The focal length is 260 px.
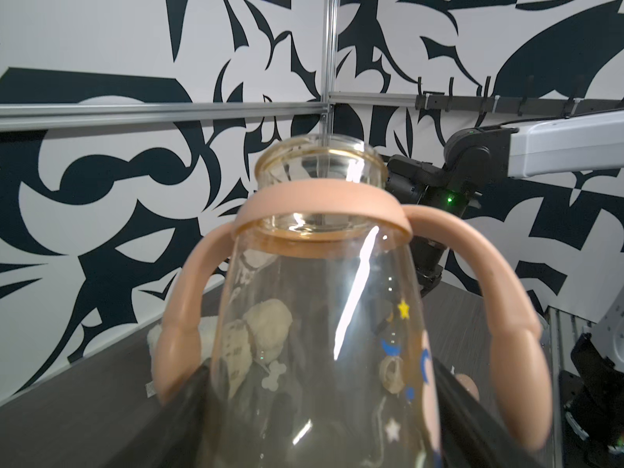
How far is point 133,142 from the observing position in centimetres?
49.6

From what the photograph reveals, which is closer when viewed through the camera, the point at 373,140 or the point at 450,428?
the point at 450,428

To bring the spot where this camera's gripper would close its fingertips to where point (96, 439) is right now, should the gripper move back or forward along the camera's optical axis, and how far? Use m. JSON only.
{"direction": "forward", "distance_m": 0.297}

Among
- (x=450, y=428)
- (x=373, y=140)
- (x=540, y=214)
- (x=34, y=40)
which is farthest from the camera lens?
(x=373, y=140)

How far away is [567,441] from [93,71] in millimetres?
937

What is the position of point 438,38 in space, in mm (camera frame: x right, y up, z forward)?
(317, 459, 635)

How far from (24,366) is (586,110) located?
1.138 m

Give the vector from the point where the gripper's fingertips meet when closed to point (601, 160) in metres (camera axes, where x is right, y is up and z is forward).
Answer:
(0.298, 0.119, 0.166)

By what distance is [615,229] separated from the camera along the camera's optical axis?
554 millimetres

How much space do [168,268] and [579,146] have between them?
2.383 feet

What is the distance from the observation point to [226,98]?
0.617 meters

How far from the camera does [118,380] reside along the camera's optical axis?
1.548 feet

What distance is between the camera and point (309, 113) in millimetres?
848

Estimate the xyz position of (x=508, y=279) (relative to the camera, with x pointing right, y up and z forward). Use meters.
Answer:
(0.057, -0.012, 0.076)

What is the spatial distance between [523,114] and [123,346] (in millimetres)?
967

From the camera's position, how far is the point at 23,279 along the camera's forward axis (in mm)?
437

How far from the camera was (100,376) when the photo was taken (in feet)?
1.562

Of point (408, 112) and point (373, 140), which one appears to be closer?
point (408, 112)

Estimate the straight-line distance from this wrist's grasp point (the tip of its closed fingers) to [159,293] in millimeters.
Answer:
637

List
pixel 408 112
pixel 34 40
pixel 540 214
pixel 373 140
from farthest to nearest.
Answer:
1. pixel 373 140
2. pixel 408 112
3. pixel 540 214
4. pixel 34 40

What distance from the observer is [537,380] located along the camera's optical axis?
6.8cm

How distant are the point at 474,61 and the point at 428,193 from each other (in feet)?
1.606

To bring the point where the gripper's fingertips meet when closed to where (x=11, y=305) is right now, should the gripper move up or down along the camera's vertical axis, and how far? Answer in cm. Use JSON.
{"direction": "down", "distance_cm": 6.0}

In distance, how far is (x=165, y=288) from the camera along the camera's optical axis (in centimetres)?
62.9

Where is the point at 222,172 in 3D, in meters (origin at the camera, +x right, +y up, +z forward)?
(-0.225, 0.147, 0.660)

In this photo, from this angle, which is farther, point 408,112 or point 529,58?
point 408,112

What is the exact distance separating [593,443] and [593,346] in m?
0.152
